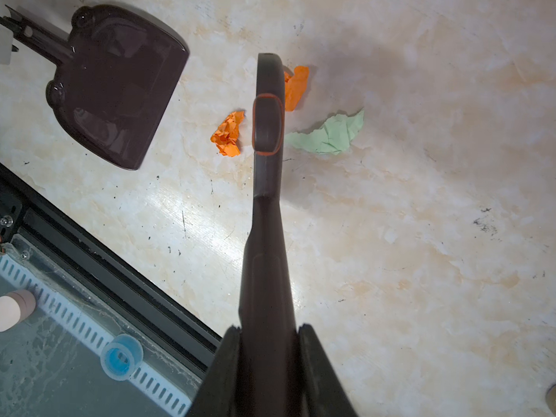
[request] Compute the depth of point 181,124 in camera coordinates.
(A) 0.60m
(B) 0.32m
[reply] B
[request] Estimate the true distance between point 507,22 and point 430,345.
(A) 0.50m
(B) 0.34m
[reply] B
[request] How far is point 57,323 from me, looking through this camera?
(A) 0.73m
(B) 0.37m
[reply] B
